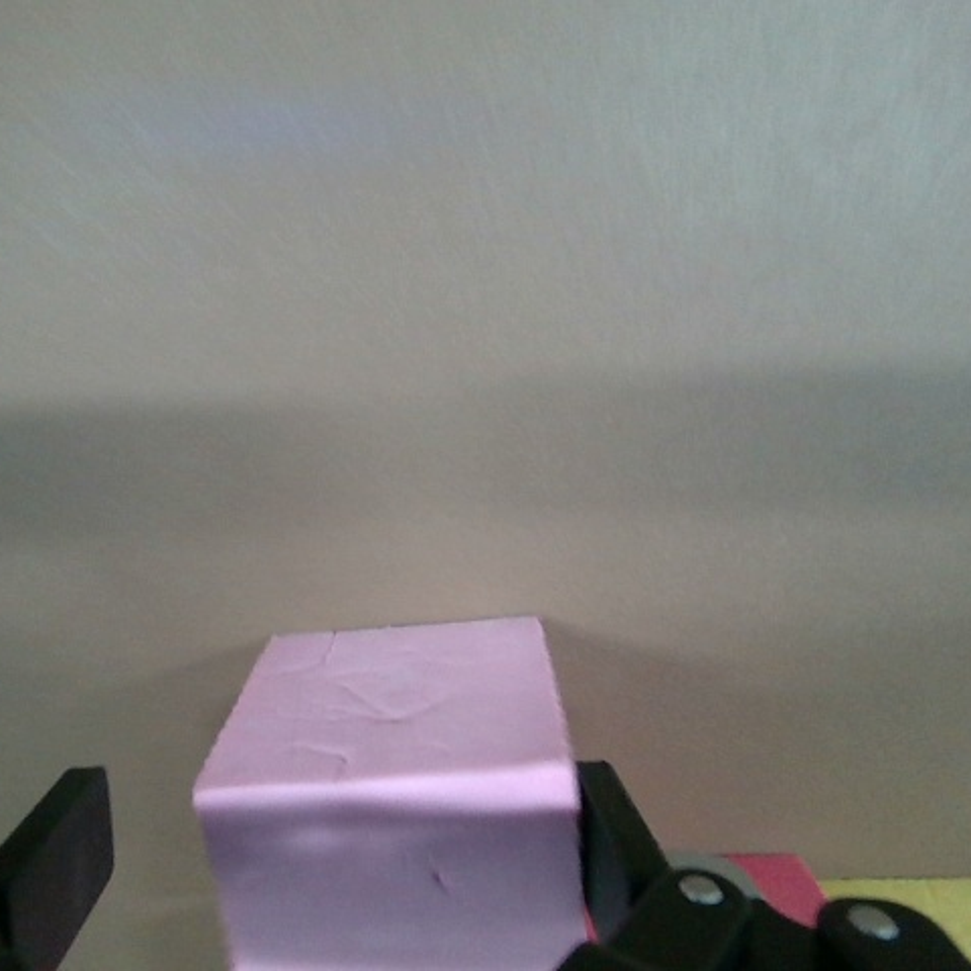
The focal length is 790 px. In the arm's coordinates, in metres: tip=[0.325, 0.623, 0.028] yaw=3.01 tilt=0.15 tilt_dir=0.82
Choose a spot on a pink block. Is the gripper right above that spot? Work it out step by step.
Pink block: pixel (387, 793)
Going straight down, the gripper lands at: (343, 773)
Offset right in the image ≈ 0.011 m
Offset up in the image ≈ 0.016 m (as if seen from straight overhead; perspective puts the point's pixel below the landing spot)
Image right, in the arm's axes = (cos(yaw), sin(yaw)) = (cos(3.01), sin(3.01)) = (-0.991, 0.131)
Image up, in the arm's axes = (-sin(yaw), cos(yaw)) = (-0.131, -0.991)
Move = offset right × image right + offset up × image up = 0.011 × (-0.991, 0.131) + 0.016 × (-0.131, -0.991) = (-0.013, -0.014) m
Goal = tip + move = (0.325, 0.623) + (-0.013, -0.014) = (0.312, 0.609) m
Distance to move = √((-0.013)² + (-0.014)²) = 0.019 m
Lined up (within 0.02 m)? 0.019 < 0.02, so yes
